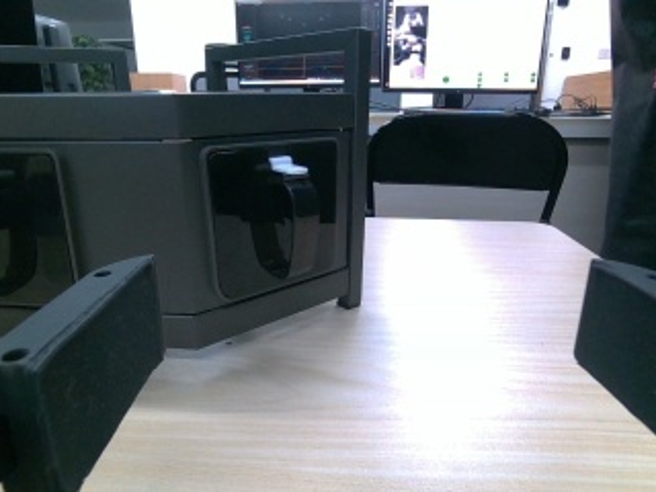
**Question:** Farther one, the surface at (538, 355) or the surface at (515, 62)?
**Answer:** surface at (515, 62)

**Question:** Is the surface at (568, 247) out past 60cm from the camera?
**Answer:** No

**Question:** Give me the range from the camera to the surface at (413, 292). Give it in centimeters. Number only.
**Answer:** 29.7

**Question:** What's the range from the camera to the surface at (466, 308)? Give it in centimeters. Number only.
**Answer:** 27.1

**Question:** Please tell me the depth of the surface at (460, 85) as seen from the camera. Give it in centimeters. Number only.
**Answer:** 176.9

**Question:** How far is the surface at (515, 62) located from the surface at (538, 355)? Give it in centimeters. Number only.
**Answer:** 178.6

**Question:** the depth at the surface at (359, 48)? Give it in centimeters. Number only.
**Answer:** 22.0

